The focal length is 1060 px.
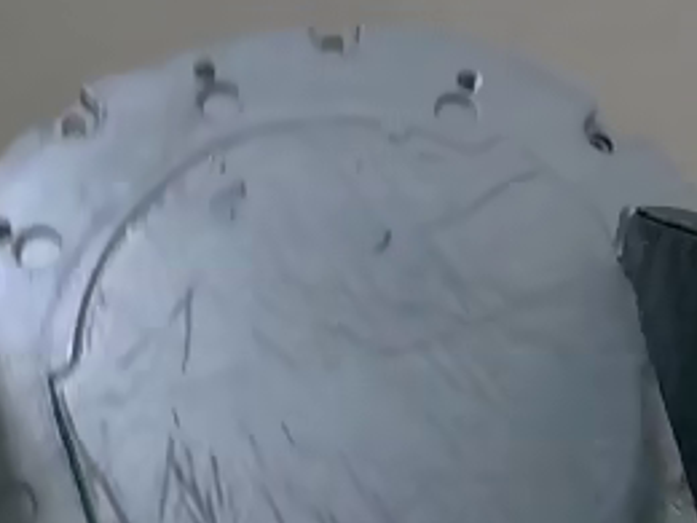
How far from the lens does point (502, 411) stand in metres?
0.097

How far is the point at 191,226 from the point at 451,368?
0.027 metres

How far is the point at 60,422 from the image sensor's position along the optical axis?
0.302 feet

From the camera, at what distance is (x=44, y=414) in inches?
3.65

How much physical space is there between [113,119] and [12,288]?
21 millimetres

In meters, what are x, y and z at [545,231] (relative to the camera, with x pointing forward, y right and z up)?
(0.105, 0.018, 0.003)

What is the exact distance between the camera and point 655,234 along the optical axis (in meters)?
0.101

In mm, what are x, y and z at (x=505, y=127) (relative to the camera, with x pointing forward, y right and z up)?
(109, 15, 14)

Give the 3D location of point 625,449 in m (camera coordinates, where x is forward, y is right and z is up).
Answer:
(0.097, 0.023, -0.016)

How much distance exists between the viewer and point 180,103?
0.107m

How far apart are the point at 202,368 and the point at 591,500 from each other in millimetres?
34

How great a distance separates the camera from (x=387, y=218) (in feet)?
0.338

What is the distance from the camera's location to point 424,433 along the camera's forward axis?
0.095 meters

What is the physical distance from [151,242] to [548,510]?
0.042 metres

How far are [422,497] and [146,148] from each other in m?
0.042

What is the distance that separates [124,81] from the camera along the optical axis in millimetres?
108

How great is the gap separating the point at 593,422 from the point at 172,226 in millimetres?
41

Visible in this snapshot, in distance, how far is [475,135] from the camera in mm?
108
